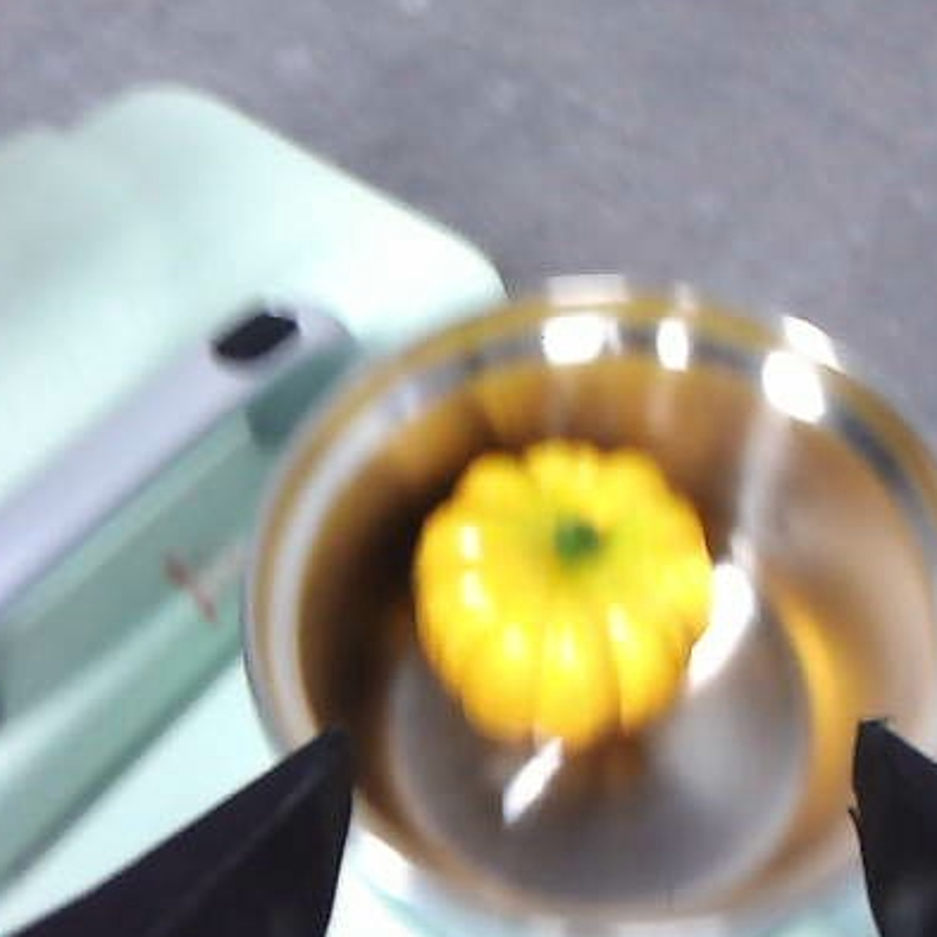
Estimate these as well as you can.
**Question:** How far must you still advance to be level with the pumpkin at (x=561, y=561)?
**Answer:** 0.137 m

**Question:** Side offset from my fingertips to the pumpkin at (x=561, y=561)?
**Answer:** left by 0.010 m

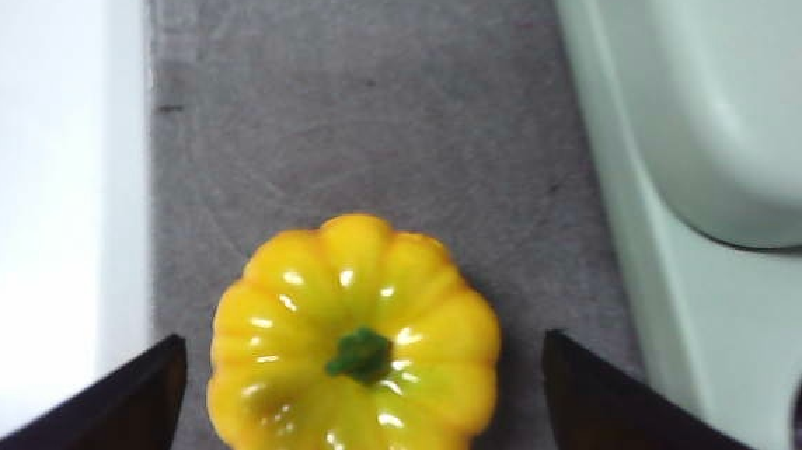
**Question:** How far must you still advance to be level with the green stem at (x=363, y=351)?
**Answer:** 0.025 m

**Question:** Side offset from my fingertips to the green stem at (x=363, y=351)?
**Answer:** left by 0.001 m

